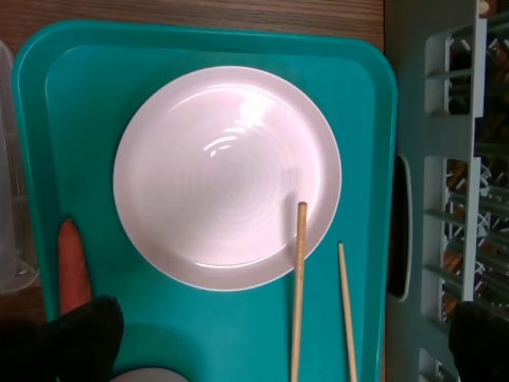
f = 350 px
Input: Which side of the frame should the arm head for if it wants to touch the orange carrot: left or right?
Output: left
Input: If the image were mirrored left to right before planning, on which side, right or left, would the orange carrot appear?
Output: right
